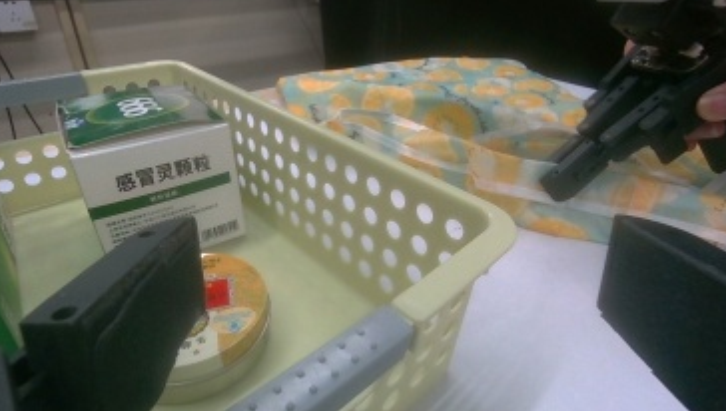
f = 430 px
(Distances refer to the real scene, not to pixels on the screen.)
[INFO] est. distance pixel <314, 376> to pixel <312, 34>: 185.2 cm
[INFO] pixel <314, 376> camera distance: 9.3 cm
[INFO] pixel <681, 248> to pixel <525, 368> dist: 14.4 cm
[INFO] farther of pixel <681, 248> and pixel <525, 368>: Pixel <525, 368>
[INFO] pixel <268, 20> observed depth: 162.2 cm
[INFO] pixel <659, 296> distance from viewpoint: 7.5 cm
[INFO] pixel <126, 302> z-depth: 6.6 cm
